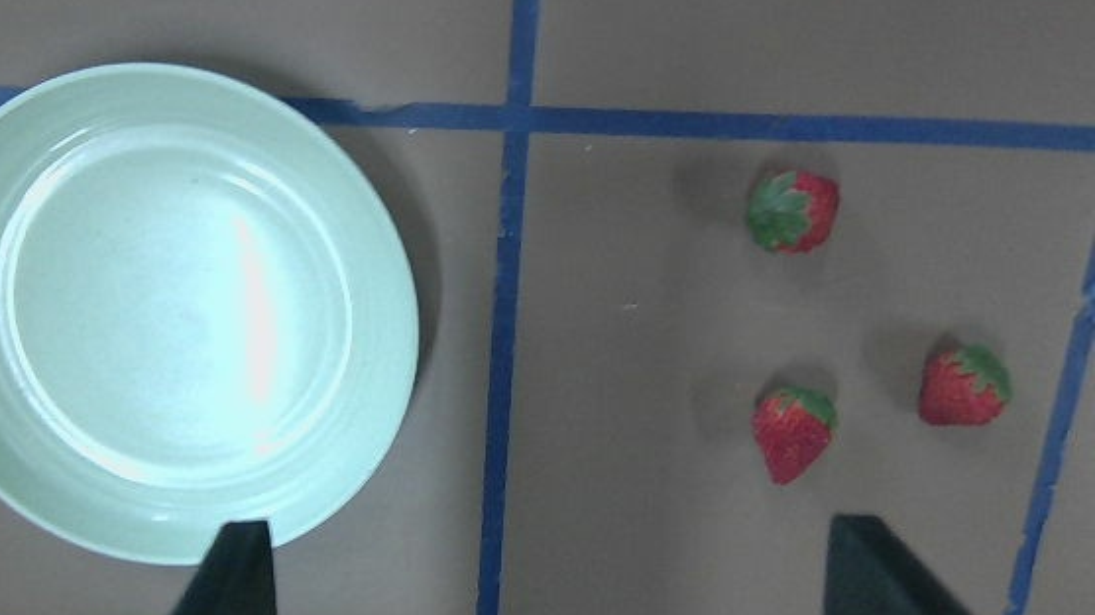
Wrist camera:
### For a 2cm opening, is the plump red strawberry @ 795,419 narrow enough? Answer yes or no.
No.

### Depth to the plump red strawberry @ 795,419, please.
The depth is 0.365m.

